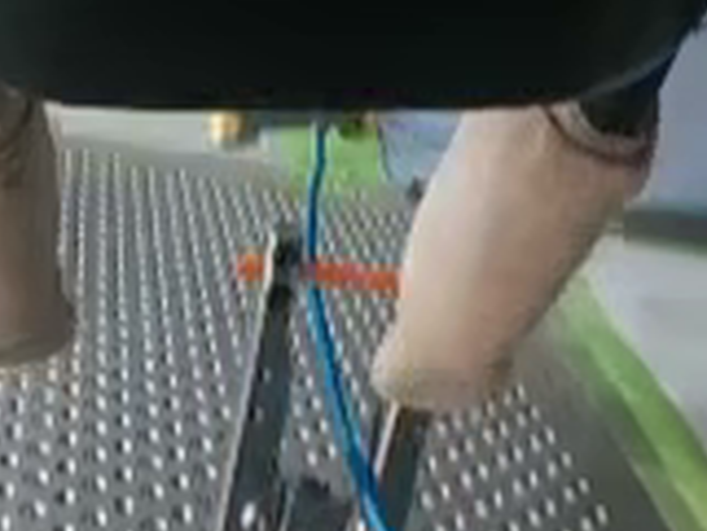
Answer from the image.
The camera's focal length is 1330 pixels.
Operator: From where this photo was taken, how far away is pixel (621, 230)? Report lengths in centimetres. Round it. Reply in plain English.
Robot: The depth of pixel (621, 230) is 92 cm.
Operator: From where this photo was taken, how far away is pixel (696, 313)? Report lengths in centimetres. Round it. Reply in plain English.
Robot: The depth of pixel (696, 313) is 78 cm.
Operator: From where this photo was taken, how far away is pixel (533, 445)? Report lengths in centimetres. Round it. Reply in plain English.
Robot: The depth of pixel (533, 445) is 56 cm.
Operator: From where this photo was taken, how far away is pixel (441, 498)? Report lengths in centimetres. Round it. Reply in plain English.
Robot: The depth of pixel (441, 498) is 50 cm.
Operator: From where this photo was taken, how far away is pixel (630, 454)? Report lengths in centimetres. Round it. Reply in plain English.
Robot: The depth of pixel (630, 454) is 58 cm.
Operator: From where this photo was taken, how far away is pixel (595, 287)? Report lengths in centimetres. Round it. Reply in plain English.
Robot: The depth of pixel (595, 287) is 78 cm.
